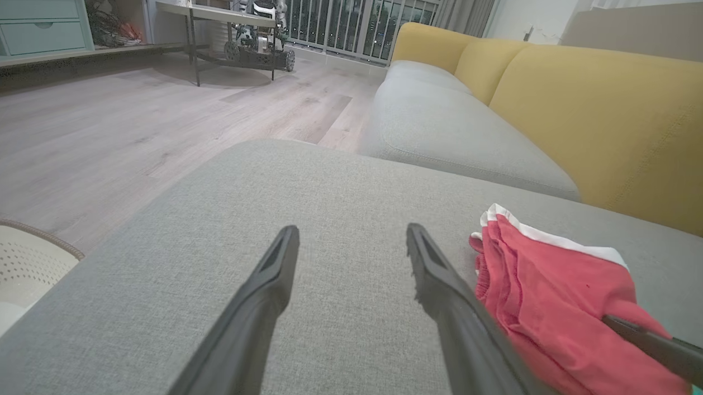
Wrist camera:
Which object lies further away from the lens, the garment near [546, 298] or the surface at [97, 206]? the surface at [97, 206]
Please report the distance between the lens and the surface at [640, 326]. 20.3 cm
does the surface at [260, 59] exceed 100 cm in distance from the camera yep
Please compute the straight-line distance between the garment near [546, 298] and the surface at [97, 206]. 109.1 cm
What's the depth to the surface at [260, 191]? 34.4 cm
